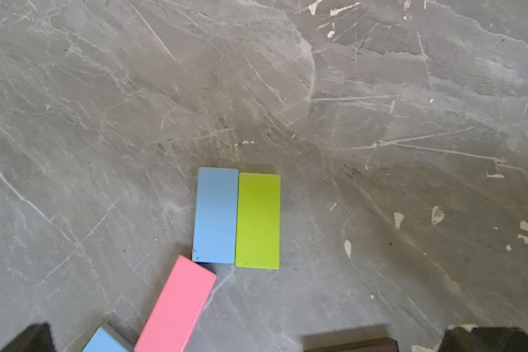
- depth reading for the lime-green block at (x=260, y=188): 279 millimetres
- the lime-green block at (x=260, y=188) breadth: 30 millimetres
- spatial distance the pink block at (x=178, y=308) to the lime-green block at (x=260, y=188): 91 millimetres
